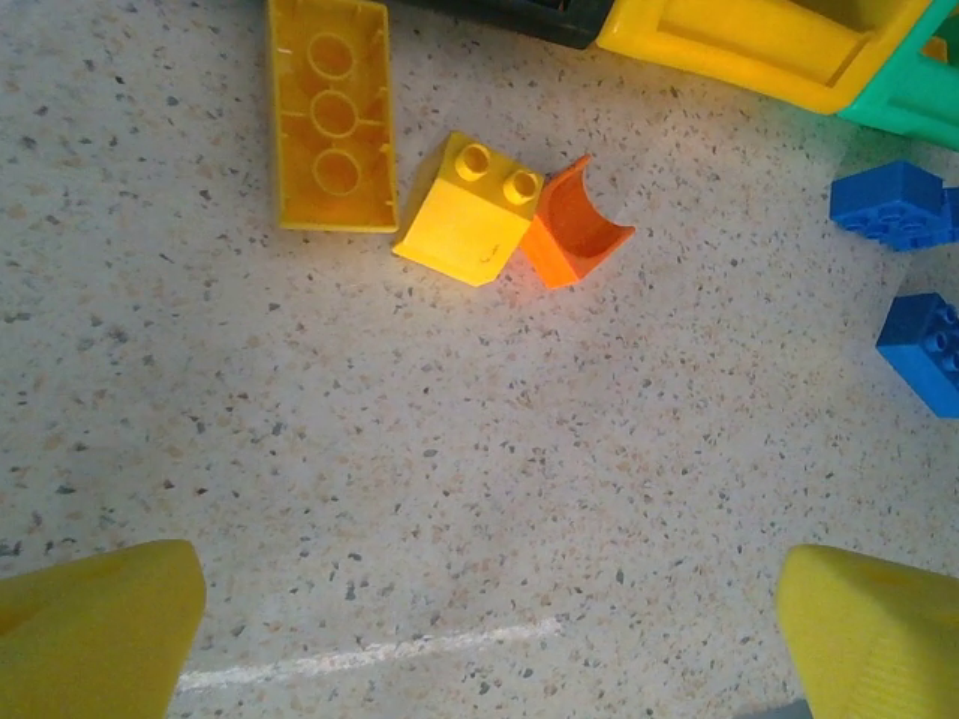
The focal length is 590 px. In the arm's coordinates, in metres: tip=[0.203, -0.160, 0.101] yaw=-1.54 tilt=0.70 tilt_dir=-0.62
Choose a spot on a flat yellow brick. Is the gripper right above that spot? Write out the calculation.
Flat yellow brick: pixel (331, 114)
Where the gripper would land: (349, 490)
Gap right in the image: about -0.013 m
Gap up in the image: about 0.104 m
Image right, in the arm's axes = (cos(yaw), sin(yaw)) = (cos(-1.54), sin(-1.54)) = (0.031, -1.000)
Image up, in the arm's axes = (-sin(yaw), cos(yaw)) = (1.000, 0.031)
Move = gap right * image right + gap up * image up = -0.013 * (0.031, -1.000) + 0.104 * (1.000, 0.031) = (0.104, 0.016) m
Goal = tip + move = (0.203, -0.160) + (0.104, 0.016) = (0.307, -0.144) m
Distance to move = sqrt(0.104^2 + 0.016^2) = 0.105 m
Lined up (within 0.02 m)? 0.105 >= 0.02, so no
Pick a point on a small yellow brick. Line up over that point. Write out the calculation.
Small yellow brick: pixel (468, 210)
Where the gripper would land: (349, 490)
Gap right in the image: about 0.026 m
Gap up in the image: about 0.082 m
Image right, in the arm's axes = (cos(yaw), sin(yaw)) = (cos(-1.54), sin(-1.54)) = (0.031, -1.000)
Image up, in the arm's axes = (-sin(yaw), cos(yaw)) = (1.000, 0.031)
Move = gap right * image right + gap up * image up = 0.026 * (0.031, -1.000) + 0.082 * (1.000, 0.031) = (0.083, -0.023) m
Goal = tip + move = (0.203, -0.160) + (0.083, -0.023) = (0.286, -0.183) m
Distance to move = sqrt(0.083^2 + (-0.023)^2) = 0.086 m
Lined up before the move (within 0.02 m)? 0.086 >= 0.02, so no
